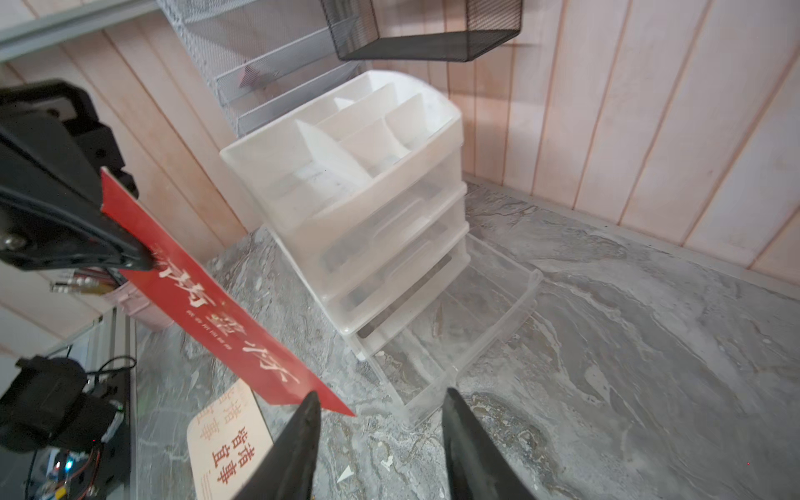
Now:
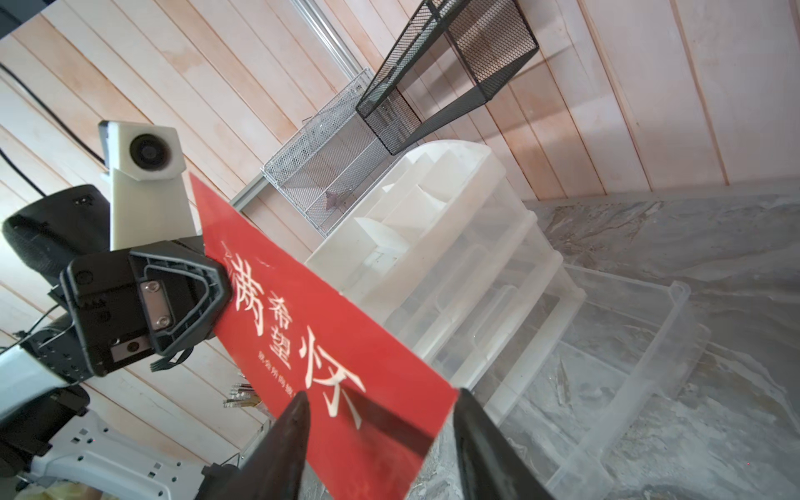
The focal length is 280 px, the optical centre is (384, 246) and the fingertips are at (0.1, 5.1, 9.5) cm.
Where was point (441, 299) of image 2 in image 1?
[377, 237]
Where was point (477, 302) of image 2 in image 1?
[402, 249]
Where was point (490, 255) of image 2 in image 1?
[422, 210]
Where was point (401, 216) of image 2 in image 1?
[359, 144]
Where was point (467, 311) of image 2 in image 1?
[392, 255]
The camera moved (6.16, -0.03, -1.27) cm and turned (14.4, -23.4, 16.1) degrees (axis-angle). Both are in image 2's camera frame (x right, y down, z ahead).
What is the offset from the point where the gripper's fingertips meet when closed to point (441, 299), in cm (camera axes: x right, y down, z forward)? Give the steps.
Same point in image 1: (377, 237)
Lens distortion: small
Corrected for the turn = (377, 237) rotated by (-14.4, 23.4, -16.1) degrees = (505, 296)
Shift in x = 505 − 441 = 64 px
Pixels from centre = 505 − 384 = 121 px
Depth = (focal length × move right − pixels from centre × move ahead) / shift = (280 × 6.16 − 121 × (-1.27)) / 64 = (1724.8 − (-153.67)) / 64 = 1878.47 / 64 = 29.4 cm
Right of the camera ≈ 6.0 cm
Down from the camera ≈ 5.2 cm
Offset = (right, down, depth) − fingertips = (6.0, 5.2, 29.4) − (0.1, 5.1, 9.5) = (5.9, 0.1, 19.9) cm
If I closed now, would that point be between the fingertips? no
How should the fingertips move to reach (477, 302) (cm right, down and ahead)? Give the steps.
Same point in image 1: (402, 249)
Lens distortion: small
Corrected for the turn = (402, 249) rotated by (-14.4, 23.4, -16.1) degrees = (540, 302)
Shift in x = 540 − 477 = 63 px
Pixels from centre = 540 − 384 = 156 px
Depth = (focal length × move right − pixels from centre × move ahead) / shift = (280 × 6.16 − 156 × (-1.27)) / 63 = (1724.8 − (-198.12)) / 63 = 1922.92 / 63 = 30.5 cm
Right of the camera ≈ 10.2 cm
Down from the camera ≈ 5.7 cm
Offset = (right, down, depth) − fingertips = (10.2, 5.7, 30.5) − (0.1, 5.1, 9.5) = (10.1, 0.6, 21.0) cm
If I closed now, would that point be between the fingertips? no
